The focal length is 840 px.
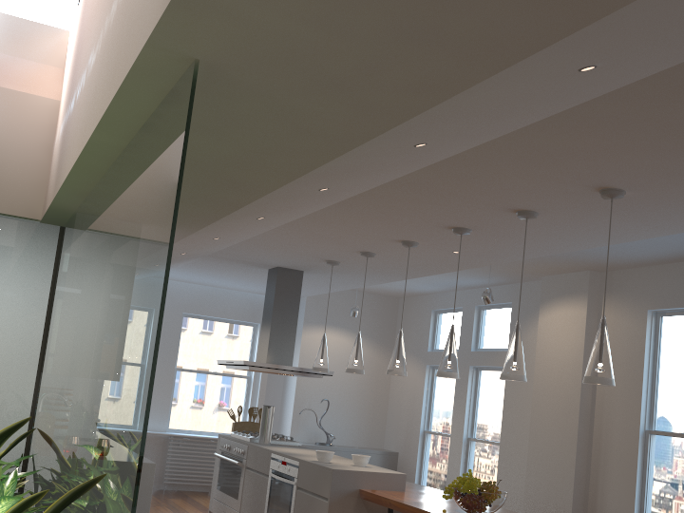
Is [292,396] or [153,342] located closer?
[153,342]

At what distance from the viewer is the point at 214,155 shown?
3.52m

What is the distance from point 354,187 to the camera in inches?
180

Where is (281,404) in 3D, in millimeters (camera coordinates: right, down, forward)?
(-772, 1894, 10760)

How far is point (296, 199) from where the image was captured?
180 inches

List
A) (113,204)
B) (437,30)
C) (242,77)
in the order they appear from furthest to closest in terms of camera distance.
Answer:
(113,204)
(242,77)
(437,30)

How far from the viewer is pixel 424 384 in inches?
399

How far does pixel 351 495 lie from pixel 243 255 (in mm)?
2699

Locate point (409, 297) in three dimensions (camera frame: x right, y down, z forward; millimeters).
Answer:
(880, 535, 10865)

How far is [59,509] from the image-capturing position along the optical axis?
2.43 metres

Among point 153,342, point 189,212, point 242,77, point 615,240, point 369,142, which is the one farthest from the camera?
point 615,240

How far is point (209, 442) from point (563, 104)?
320 inches

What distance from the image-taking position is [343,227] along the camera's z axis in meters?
6.00

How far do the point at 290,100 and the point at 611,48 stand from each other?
1.01 meters

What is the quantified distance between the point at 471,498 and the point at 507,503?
3.38 metres

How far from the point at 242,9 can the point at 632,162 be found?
228cm

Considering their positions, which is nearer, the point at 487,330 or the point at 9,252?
the point at 9,252

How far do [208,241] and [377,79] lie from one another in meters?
4.07

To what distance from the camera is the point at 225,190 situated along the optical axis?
163 inches

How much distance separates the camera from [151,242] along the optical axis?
2.66m

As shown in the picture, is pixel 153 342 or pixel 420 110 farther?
pixel 420 110

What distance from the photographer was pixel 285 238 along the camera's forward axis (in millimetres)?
6707

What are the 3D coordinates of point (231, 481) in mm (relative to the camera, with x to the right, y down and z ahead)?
(-1042, 2117, 7897)
